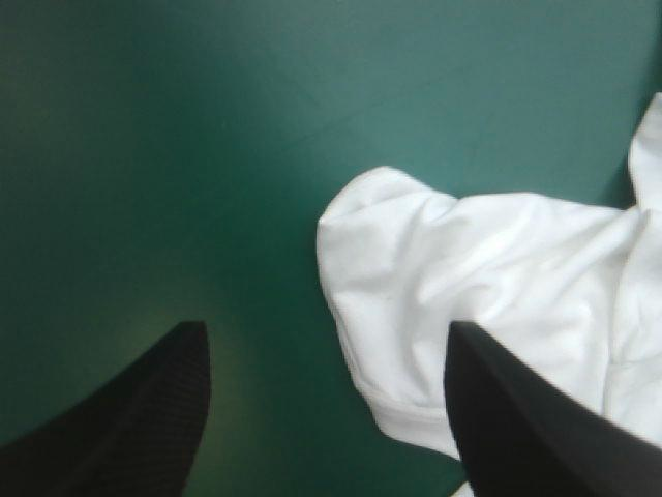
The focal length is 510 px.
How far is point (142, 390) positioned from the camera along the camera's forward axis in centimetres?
8.5

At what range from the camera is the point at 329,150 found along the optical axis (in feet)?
0.81

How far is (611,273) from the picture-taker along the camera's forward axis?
242 mm

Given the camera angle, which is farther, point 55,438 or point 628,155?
point 628,155

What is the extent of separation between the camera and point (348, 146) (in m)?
0.25

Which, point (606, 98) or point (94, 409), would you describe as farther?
point (606, 98)

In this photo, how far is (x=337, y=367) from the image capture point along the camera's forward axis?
0.25m

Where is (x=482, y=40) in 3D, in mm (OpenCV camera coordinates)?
(73, -86, 243)

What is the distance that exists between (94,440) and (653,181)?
25.4 cm

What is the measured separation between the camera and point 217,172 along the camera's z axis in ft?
0.82

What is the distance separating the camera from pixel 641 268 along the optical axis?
24.1cm

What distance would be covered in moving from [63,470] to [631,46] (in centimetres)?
27.1

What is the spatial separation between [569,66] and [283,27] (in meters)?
0.14

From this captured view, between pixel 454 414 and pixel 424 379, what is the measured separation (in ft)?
0.42

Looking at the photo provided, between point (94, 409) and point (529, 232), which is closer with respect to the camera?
point (94, 409)

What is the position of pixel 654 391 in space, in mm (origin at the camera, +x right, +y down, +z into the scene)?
(154, 79, 243)

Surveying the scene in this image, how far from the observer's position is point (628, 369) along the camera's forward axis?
24.3cm

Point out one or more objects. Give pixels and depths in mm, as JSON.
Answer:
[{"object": "T-shirt", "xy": [486, 280], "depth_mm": 244}]
